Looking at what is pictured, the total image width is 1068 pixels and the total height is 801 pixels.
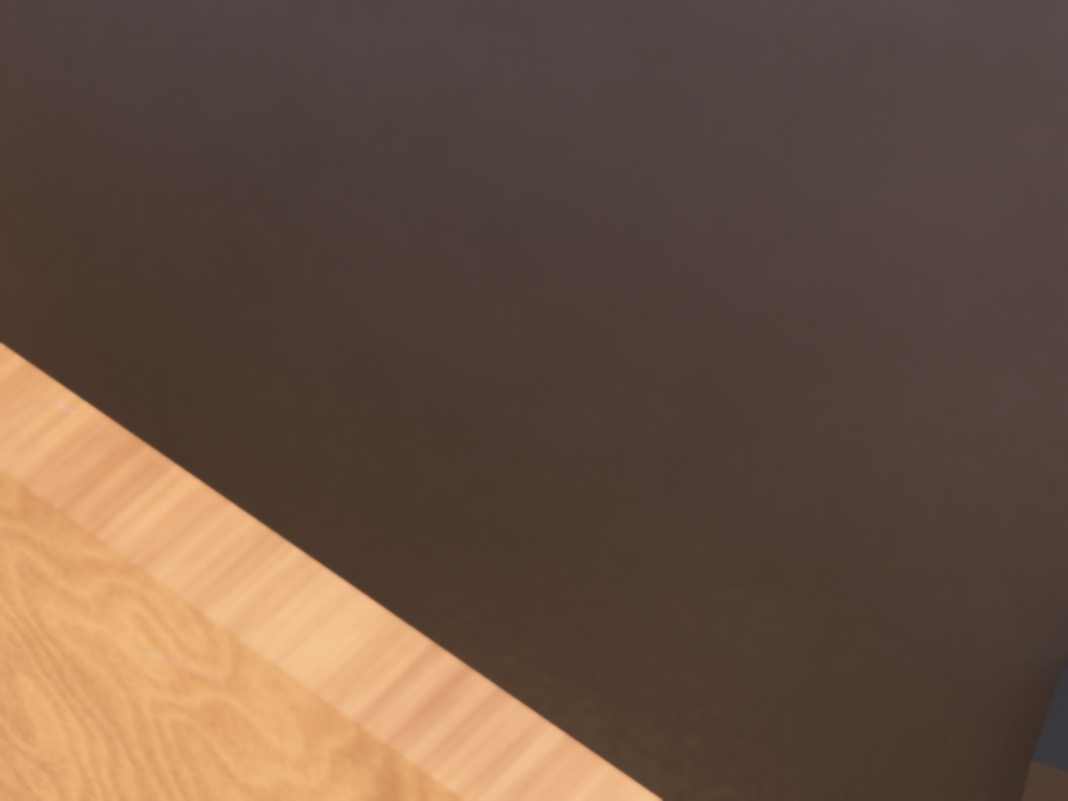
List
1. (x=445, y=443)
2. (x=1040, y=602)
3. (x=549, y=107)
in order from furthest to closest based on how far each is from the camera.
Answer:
(x=445, y=443), (x=1040, y=602), (x=549, y=107)

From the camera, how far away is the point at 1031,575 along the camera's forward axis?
588mm

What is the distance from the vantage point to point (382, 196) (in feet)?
1.90

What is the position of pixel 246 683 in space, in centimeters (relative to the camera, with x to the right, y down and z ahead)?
(-4.9, 4.8, 48.9)

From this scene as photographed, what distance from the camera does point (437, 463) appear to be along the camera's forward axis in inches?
25.10

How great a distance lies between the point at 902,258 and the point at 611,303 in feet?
0.22

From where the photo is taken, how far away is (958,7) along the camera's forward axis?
1.595 feet

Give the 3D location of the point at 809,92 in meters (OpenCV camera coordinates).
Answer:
(0.049, -0.055, 0.513)

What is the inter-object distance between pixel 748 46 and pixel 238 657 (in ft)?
0.46

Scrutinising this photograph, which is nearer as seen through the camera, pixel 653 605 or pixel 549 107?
pixel 549 107

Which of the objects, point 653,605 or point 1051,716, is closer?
point 1051,716

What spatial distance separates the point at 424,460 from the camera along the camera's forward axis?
25.14 inches

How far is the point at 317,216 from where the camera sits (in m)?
0.59

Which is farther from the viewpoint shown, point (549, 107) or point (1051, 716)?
point (1051, 716)

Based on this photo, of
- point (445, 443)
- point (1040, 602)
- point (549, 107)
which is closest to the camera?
point (549, 107)

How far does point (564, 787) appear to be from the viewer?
1.513 feet

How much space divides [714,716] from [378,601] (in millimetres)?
84

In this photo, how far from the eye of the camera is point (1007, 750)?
0.64 m

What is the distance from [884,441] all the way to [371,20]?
132mm

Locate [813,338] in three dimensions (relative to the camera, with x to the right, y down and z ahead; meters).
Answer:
(0.054, -0.012, 0.561)

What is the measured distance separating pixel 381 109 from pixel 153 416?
0.14m

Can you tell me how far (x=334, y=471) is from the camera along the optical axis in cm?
65.5

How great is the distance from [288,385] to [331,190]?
0.07m
